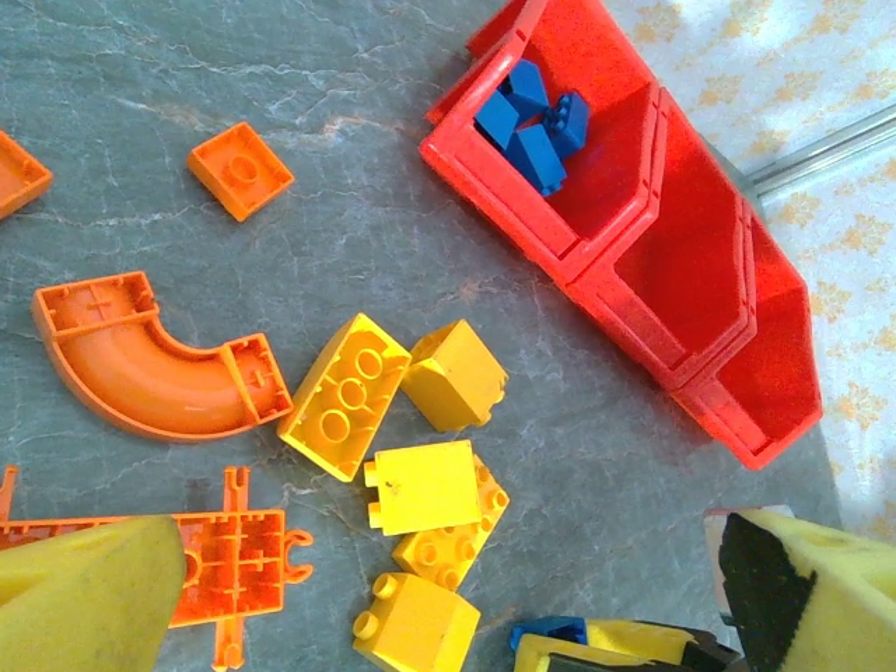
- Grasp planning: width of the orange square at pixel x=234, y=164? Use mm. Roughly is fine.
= 33
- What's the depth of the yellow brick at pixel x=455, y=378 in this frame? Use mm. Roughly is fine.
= 246
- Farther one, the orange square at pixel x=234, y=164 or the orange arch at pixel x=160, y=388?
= orange square
